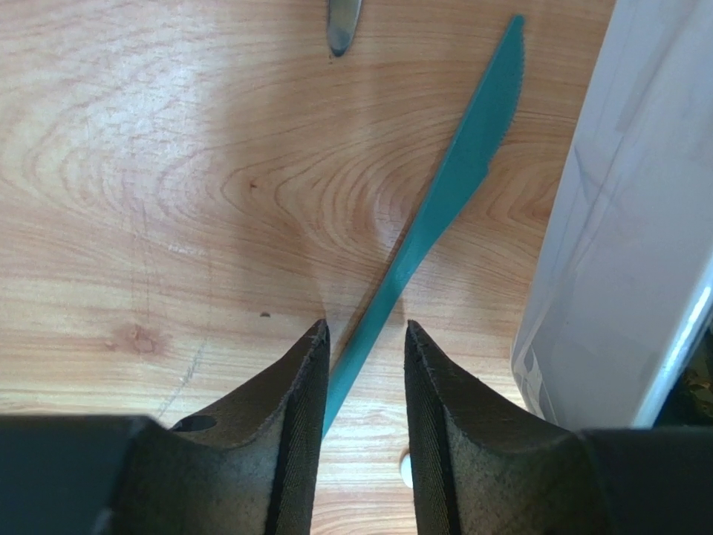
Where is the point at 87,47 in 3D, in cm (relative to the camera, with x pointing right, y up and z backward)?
(-6.0, 4.9, -10.8)

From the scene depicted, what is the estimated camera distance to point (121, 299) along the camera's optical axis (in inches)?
5.43

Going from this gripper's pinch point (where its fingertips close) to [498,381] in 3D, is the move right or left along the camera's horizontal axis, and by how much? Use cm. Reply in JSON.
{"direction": "right", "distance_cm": 5.0}

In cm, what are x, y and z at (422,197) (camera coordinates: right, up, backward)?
(1.9, 2.0, -13.8)

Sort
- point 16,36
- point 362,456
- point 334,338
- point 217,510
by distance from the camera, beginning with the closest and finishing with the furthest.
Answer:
1. point 217,510
2. point 16,36
3. point 334,338
4. point 362,456

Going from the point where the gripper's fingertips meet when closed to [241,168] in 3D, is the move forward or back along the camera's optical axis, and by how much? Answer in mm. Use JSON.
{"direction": "back", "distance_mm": 23}

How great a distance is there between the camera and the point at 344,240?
14.0 cm

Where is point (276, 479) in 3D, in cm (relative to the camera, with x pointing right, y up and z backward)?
(-1.1, -2.8, -6.4)

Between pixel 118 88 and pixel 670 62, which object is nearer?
pixel 670 62

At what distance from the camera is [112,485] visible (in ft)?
0.101

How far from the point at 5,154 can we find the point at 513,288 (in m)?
0.146

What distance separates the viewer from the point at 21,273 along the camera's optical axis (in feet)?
0.426

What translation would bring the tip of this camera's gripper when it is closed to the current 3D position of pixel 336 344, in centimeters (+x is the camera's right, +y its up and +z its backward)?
(-0.9, -0.5, -0.8)

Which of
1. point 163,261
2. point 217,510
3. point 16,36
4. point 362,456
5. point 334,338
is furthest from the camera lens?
point 362,456

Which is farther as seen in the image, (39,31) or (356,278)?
(356,278)

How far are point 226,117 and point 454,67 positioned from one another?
0.059m

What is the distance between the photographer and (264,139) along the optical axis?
0.124m

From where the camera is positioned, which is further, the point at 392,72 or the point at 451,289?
the point at 451,289

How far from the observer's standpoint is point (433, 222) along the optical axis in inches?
5.53

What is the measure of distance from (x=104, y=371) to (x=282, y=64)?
0.105 metres

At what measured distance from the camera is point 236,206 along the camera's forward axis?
0.429 feet

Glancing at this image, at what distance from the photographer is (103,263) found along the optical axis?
13.2cm

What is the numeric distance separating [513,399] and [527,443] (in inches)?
4.92

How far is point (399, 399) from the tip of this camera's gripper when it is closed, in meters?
0.038

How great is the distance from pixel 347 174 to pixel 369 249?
0.077ft

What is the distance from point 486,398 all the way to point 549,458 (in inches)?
2.06

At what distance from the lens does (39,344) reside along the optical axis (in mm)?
140
